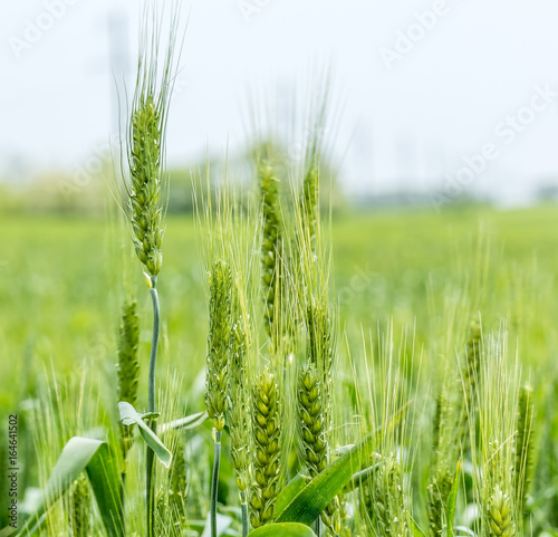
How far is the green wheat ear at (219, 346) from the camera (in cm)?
136.3
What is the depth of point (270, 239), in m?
1.46
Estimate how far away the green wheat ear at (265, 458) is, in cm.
135.7
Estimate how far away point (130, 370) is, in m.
1.47
